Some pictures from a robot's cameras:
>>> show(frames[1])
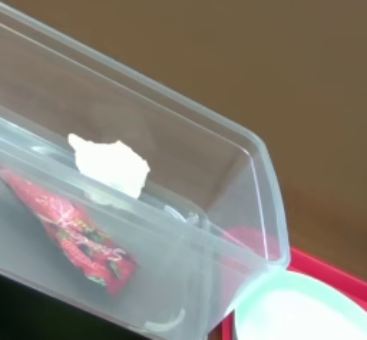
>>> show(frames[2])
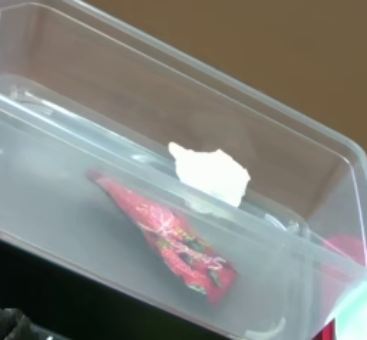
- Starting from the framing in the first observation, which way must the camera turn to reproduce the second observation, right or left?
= left
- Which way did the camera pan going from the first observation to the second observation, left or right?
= left
